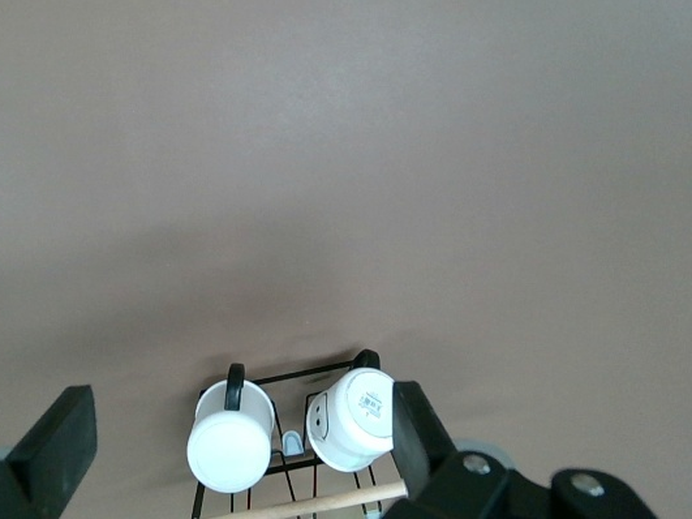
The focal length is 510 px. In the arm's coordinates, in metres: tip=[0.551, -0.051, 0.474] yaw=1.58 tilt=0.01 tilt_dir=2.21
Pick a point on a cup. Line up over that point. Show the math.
Cup: pixel (230, 441)
Going straight down, the gripper lands at: (261, 215)
Error right in the picture ≈ -0.036 m
Error up in the picture ≈ -0.217 m
Picture right, in the arm's axes = (cos(yaw), sin(yaw)) = (cos(1.58), sin(1.58)) = (-0.009, 1.000)
Picture up, in the arm's axes = (-sin(yaw), cos(yaw)) = (-1.000, -0.009)
Move = error right * picture right + error up * picture up = -0.036 * (-0.009, 1.000) + (-0.217) * (-1.000, -0.009) = (0.217, -0.034) m
Goal = tip + move = (0.551, -0.051) + (0.217, -0.034) = (0.768, -0.085) m
Length of the move = sqrt(0.217^2 + (-0.034)^2) = 0.220 m
Already lined up (within 0.02 m)? 0.220 >= 0.02, so no
